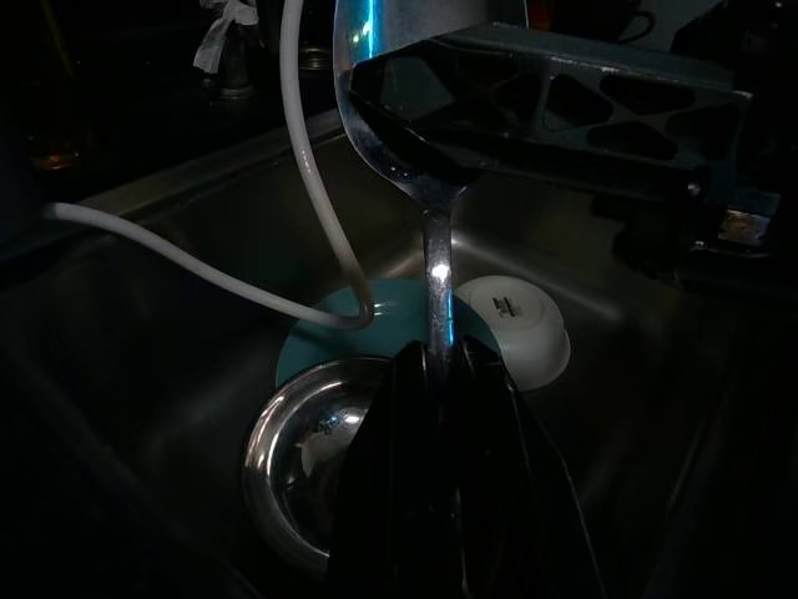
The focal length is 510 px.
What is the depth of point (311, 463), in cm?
36.1
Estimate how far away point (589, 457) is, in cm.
43.0
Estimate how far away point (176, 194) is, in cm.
36.6
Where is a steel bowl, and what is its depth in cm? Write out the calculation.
Location: (303, 433)
Endpoints: (273, 549), (331, 362)
Size in the image = √((331 - 273)² + (549 - 362)²) = 196 px
Physical size ≈ 13.6 cm
Distance = focal length × physical size / size in the image = 510 × 13.6 / 196 = 35.4 cm
